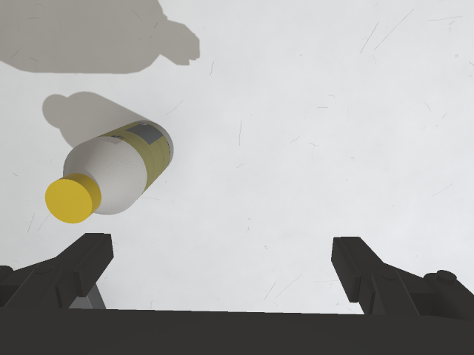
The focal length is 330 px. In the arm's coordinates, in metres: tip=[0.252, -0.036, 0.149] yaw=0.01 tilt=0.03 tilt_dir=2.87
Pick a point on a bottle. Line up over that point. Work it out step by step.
Bottle: at (109, 171)
Where the gripper would land: (243, 131)
Error right in the image ≈ -0.088 m
Error up in the image ≈ -0.007 m
Image right, in the arm's axes = (cos(yaw), sin(yaw)) = (cos(0.01), sin(0.01)) = (1.000, 0.010)
Image up, in the arm's axes = (-sin(yaw), cos(yaw)) = (-0.010, 1.000)
Move = error right × image right + error up × image up = -0.088 × (1.000, 0.010) + (-0.007) × (-0.010, 1.000) = (-0.088, -0.008) m
Target = tip + move = (0.252, -0.036) + (-0.088, -0.008) = (0.164, -0.044) m
Distance to move = √((-0.088)² + (-0.008)²) = 0.088 m
Lined up before the move (within 0.02 m)? 0.088 ≥ 0.02, so no
